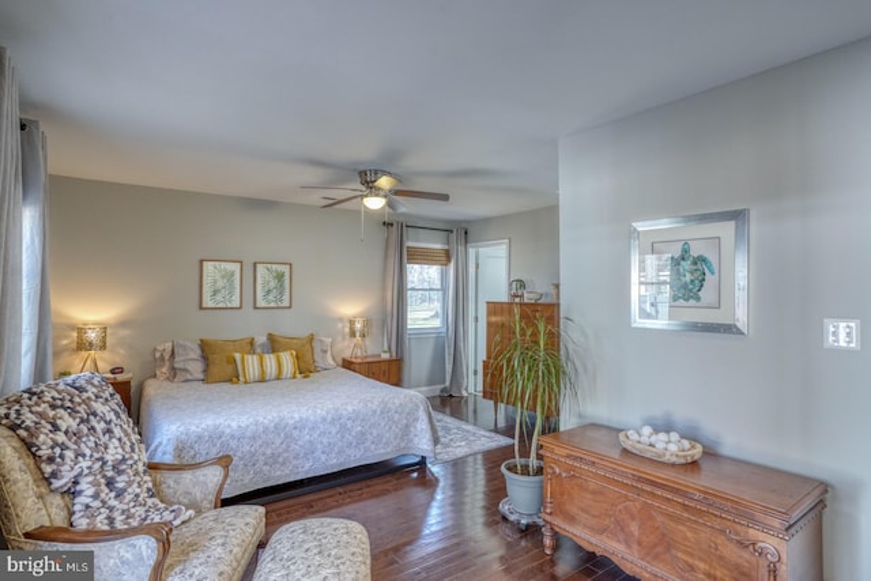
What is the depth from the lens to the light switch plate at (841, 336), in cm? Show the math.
Edge pixels: (823, 334), (860, 334)
Physical span across the view ≈ 15.7 cm
Span in the image = 860 − 823 = 37 px
Focal length ≈ 450 px
Distance = focal length × physical span / span in the image = 450 × 15.7 / 37 = 190.9 cm
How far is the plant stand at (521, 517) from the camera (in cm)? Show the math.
Edge pixels: (499, 503), (542, 526)
Physical span across the view ≈ 30.4 cm
Span in the image = √((542 − 499)² + (526 − 503)²) = 49 px
Distance = focal length × physical span / span in the image = 450 × 30.4 / 49 = 279.2 cm
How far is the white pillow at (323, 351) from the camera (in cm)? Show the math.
Edge pixels: (320, 336), (326, 369)
Physical span across the view ≈ 38.8 cm
Span in the image = √((326 − 320)² + (369 − 336)²) = 34 px
Distance = focal length × physical span / span in the image = 450 × 38.8 / 34 = 513.5 cm
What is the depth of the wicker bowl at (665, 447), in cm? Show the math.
Edge pixels: (620, 444), (703, 450)
Physical span across the view ≈ 39.6 cm
Span in the image = √((703 − 620)² + (450 − 444)²) = 83 px
Distance = focal length × physical span / span in the image = 450 × 39.6 / 83 = 214.7 cm
